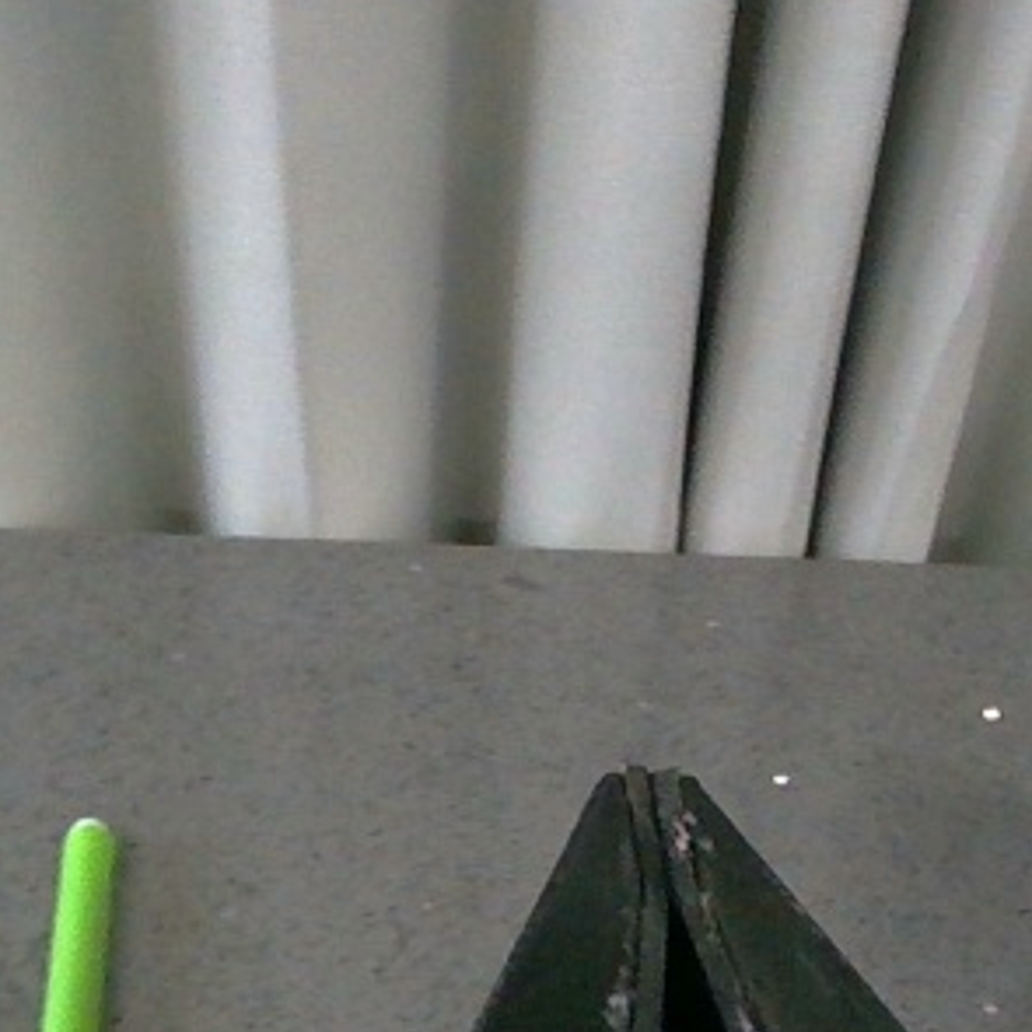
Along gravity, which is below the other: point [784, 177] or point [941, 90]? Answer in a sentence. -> It's point [784, 177].
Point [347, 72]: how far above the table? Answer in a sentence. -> Its height is 20.4 centimetres.
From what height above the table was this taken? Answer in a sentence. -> The camera is at 32.9 centimetres.
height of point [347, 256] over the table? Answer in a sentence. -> Its height is 13.3 centimetres.
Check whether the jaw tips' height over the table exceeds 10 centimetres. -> yes
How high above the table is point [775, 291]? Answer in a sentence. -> It's 12.9 centimetres up.
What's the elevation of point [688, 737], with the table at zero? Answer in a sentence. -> It's 0.0 centimetres up.
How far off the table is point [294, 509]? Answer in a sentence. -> Its height is 1.7 centimetres.
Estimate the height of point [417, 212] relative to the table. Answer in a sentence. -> Its height is 14.8 centimetres.
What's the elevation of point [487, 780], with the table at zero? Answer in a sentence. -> Its height is 0.0 centimetres.
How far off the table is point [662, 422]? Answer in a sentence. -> It's 6.7 centimetres up.
